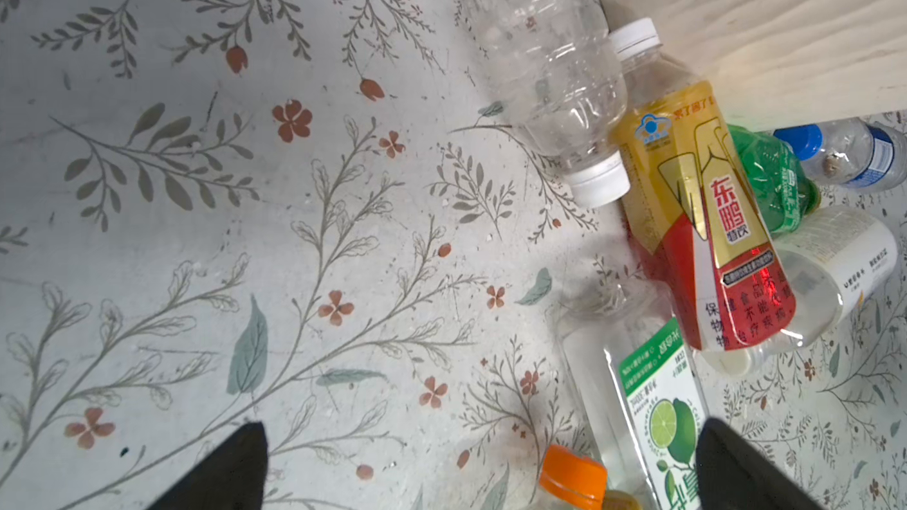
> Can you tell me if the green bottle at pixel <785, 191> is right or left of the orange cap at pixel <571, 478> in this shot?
right
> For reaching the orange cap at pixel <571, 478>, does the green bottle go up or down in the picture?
down
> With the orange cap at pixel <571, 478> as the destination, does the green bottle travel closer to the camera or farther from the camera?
closer
